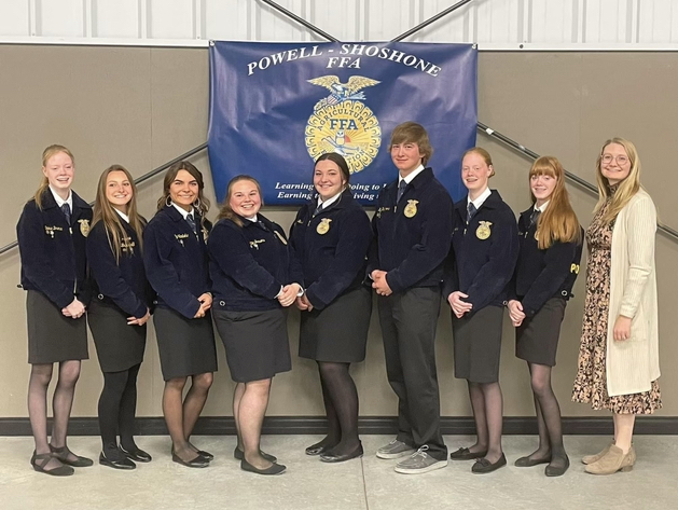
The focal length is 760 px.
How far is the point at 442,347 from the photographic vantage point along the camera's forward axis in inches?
167

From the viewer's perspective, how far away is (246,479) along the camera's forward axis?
11.5 feet

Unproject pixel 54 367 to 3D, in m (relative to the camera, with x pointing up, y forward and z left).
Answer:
(-0.62, 4.21, 1.57)

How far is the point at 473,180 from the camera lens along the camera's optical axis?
3594 mm

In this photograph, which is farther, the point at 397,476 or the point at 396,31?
the point at 396,31

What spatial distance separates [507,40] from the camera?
4.20m

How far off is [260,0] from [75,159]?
1331 mm

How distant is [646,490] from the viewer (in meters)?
3.40

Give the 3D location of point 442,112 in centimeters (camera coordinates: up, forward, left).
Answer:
(77, 412, -56)

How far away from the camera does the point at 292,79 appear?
4.13 metres

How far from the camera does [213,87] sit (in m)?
4.12

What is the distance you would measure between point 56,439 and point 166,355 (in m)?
0.70

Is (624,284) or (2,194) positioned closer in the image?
(624,284)

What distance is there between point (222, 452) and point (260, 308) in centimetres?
89

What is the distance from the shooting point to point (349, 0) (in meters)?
4.18

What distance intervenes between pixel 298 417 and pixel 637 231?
2056mm

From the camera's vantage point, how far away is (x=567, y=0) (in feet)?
13.7

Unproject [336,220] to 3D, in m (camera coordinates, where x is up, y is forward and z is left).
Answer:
(0.17, 3.67, 0.01)

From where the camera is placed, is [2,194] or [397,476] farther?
[2,194]

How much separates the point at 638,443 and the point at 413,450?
1.27 m

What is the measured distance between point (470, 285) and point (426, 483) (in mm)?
931
